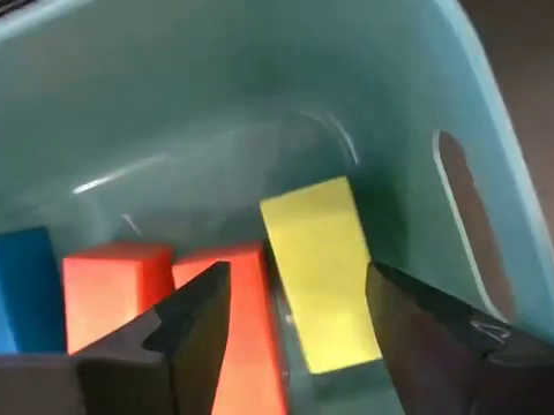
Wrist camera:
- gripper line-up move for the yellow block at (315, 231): right by 0.5 centimetres, up by 1.0 centimetres
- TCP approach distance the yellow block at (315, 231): 1.1 centimetres
